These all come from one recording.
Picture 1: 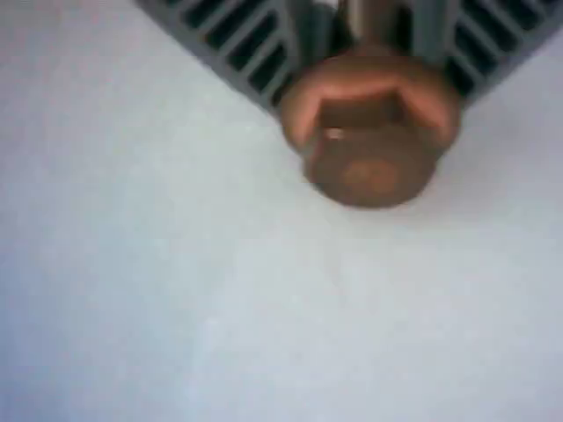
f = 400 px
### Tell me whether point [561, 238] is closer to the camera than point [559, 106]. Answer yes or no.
no

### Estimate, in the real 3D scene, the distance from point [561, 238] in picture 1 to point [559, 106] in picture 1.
about 5.0 centimetres

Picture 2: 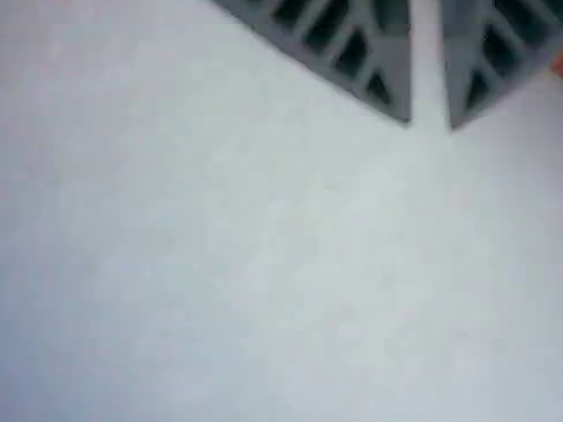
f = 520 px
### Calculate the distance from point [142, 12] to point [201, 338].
about 13.1 centimetres

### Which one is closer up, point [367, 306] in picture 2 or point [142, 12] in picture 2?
point [367, 306] in picture 2

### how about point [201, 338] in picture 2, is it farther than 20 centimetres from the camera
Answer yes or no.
no

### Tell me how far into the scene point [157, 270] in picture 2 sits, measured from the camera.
about 17.1 centimetres

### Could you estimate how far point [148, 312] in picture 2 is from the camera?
about 16.6 centimetres

